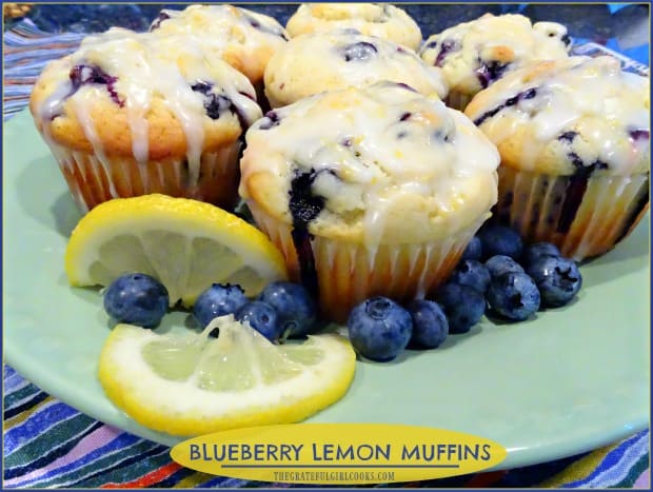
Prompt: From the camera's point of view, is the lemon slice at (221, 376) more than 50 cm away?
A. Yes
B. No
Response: B.

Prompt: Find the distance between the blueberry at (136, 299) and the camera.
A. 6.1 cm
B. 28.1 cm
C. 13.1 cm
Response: B.

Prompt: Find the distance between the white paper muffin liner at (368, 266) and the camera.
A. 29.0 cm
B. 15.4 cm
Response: A.

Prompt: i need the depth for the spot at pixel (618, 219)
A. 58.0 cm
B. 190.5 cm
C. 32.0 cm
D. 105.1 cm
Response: C.

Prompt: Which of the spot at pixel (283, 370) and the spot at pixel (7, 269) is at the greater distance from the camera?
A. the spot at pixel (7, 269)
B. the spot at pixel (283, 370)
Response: A.

